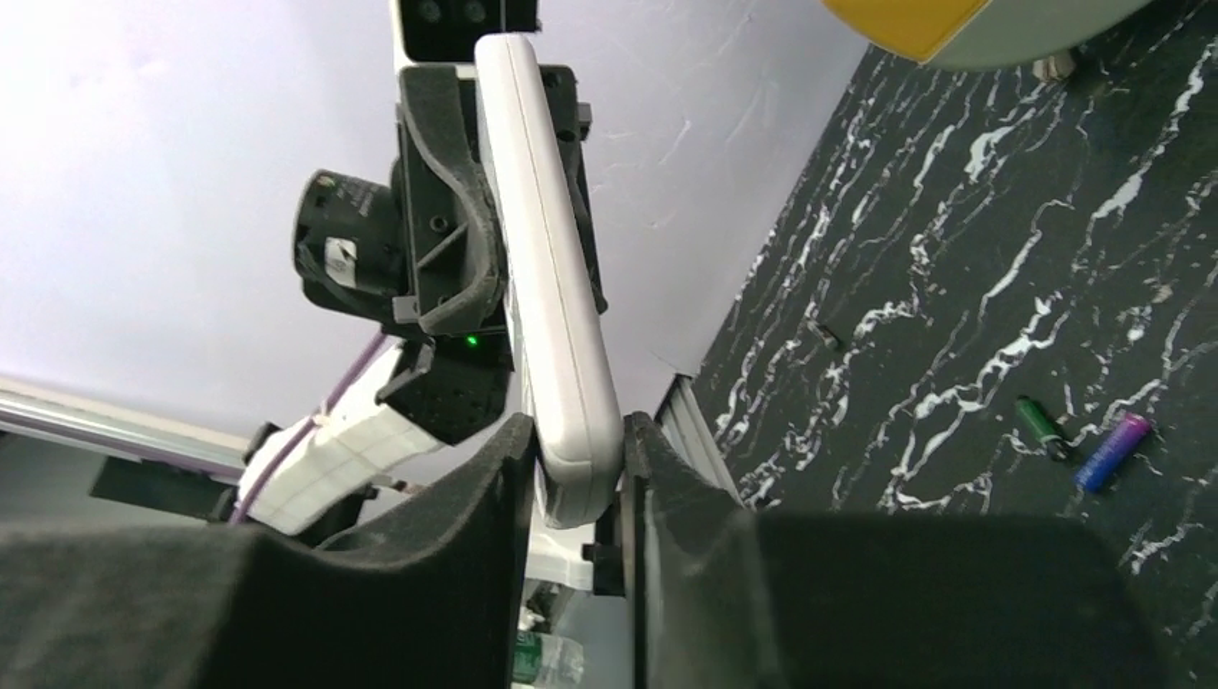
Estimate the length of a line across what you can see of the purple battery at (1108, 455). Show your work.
Real size ≈ 4.2 cm
Endpoints: (1082, 487), (1141, 418)
Size in the image = √((1141 − 1082)² + (487 − 418)²) = 91 px
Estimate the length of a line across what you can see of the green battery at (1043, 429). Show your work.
Real size ≈ 4.1 cm
Endpoints: (1021, 396), (1066, 462)
Size in the image = √((1066 − 1021)² + (462 − 396)²) = 80 px
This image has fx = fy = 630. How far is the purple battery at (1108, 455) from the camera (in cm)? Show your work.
Distance from the camera = focal length × real size / size in the image = 630 × 4.2 / 91 = 29.1 cm
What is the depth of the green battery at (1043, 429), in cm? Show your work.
Distance from the camera = focal length × real size / size in the image = 630 × 4.1 / 80 = 32.3 cm
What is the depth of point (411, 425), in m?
0.37
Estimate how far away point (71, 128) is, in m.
0.63
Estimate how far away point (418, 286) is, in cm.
22.3
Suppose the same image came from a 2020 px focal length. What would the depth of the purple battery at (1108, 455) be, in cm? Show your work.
Distance from the camera = focal length × real size / size in the image = 2020 × 4.2 / 91 = 93.2 cm
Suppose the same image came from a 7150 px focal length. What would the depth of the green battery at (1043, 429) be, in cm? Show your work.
Distance from the camera = focal length × real size / size in the image = 7150 × 4.1 / 80 = 366.4 cm
